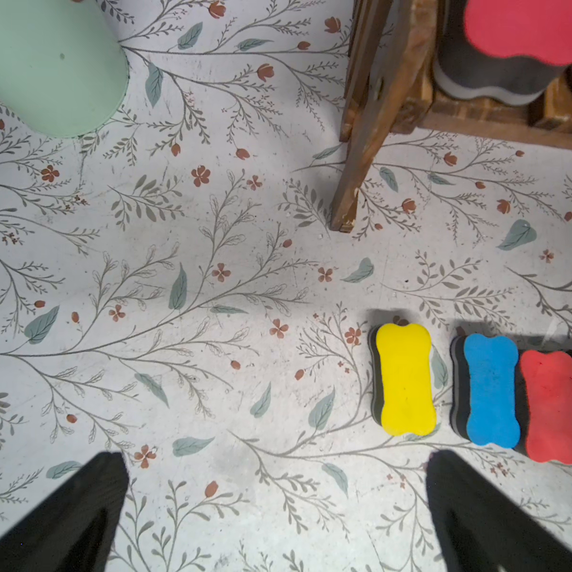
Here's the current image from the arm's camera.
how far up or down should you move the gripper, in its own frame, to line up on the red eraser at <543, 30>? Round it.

Up by 11 cm

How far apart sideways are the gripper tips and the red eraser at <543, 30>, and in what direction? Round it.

Right by 8 cm

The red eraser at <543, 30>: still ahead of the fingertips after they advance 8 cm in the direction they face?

No

